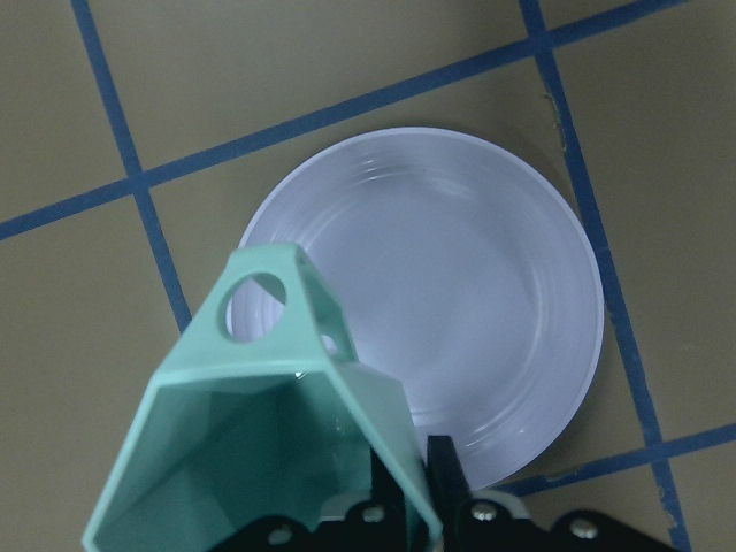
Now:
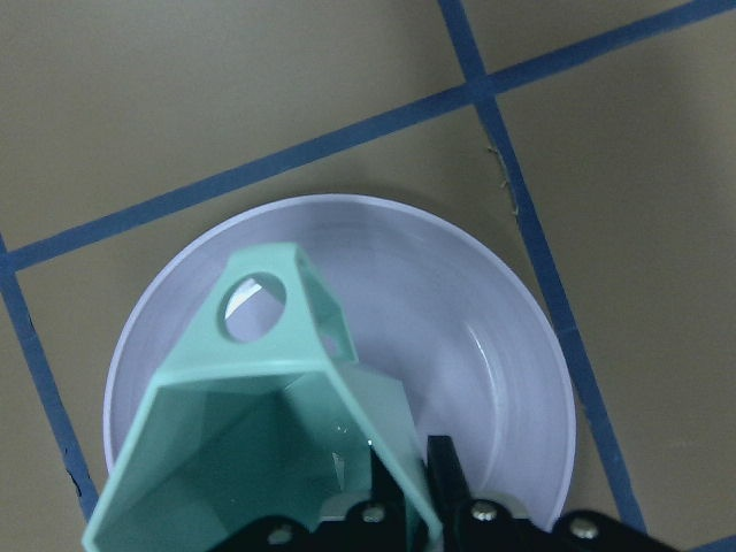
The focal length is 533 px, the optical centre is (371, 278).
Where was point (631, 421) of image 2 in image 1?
[650, 328]
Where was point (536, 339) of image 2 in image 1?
[575, 254]
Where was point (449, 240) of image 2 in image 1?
[508, 170]
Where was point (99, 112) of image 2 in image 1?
[219, 56]
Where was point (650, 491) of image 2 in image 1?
[662, 386]
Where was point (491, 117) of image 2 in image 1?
[548, 68]
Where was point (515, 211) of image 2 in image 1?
[564, 148]
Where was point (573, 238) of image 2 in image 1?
[611, 173]
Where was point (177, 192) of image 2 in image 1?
[282, 125]
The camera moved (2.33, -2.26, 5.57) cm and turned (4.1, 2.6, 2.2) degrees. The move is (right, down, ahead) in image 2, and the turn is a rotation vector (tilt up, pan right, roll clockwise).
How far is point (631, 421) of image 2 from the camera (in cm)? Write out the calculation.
Match in image 1: (650, 328)
Lens distortion: small
Without the rotation = (650, 328) rotated by (-4.1, -2.6, -2.2) degrees = (624, 355)
Disparity in y = 355 − 421 = -66 px
Pixels from centre = 355 − 278 = 77 px
Depth = (focal length × move down − pixels from centre × move ahead) / disparity = (533 × (-2.26) − 77 × 5.57) / (-66) = (-1204.58 − 428.89) / (-66) = -1633.47 / (-66) = 24.7 cm
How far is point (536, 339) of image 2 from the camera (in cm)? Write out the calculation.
Match in image 1: (575, 254)
Lens distortion: small
Without the rotation = (575, 254) rotated by (-4.1, -2.6, -2.2) degrees = (547, 285)
Disparity in y = 285 − 339 = -54 px
Pixels from centre = 285 − 278 = 7 px
Depth = (focal length × move down − pixels from centre × move ahead) / disparity = (533 × (-2.26) − 7 × 5.57) / (-54) = (-1204.58 − 38.99) / (-54) = -1243.57 / (-54) = 23.0 cm
